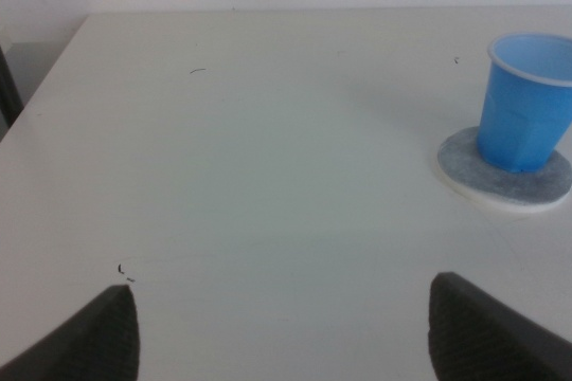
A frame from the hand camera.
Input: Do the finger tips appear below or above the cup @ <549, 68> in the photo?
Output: below
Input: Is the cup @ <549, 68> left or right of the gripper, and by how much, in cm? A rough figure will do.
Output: 18 centimeters right
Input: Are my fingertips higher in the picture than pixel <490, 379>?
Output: yes
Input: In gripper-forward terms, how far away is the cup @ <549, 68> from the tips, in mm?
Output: 217 millimeters
